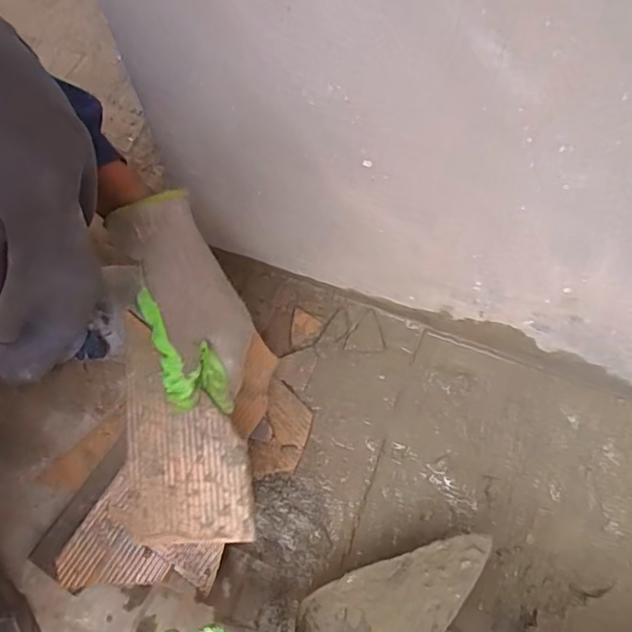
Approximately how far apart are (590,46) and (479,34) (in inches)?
1.90

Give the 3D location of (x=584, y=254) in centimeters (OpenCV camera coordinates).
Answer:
(18.6, -4.2, 36.8)

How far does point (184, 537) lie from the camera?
1.295 ft

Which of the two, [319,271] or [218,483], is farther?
[319,271]

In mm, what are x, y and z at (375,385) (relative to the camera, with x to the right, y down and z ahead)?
(64, 74, 556)

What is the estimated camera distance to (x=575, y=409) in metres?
0.55

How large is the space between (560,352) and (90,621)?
51.2cm

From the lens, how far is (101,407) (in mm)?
542

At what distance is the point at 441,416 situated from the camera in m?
0.55

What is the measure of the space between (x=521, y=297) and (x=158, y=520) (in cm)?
34.9

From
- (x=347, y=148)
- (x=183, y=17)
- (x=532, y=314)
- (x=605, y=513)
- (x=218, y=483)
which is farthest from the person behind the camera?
(x=605, y=513)

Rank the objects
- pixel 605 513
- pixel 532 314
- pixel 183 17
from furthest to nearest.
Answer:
pixel 605 513, pixel 532 314, pixel 183 17

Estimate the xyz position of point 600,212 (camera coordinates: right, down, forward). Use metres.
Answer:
(0.174, -0.063, 0.325)

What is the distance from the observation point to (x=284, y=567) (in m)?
0.49

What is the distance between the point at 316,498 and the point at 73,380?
0.935ft

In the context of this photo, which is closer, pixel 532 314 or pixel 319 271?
pixel 532 314

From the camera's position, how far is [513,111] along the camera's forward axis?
0.28 meters

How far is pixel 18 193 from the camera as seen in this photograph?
0.19 metres

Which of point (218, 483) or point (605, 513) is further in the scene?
point (605, 513)

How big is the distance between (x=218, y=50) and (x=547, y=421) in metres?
0.47

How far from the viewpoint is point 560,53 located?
24.4cm

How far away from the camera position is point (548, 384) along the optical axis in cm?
55.3

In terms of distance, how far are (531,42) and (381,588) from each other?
37.5 cm
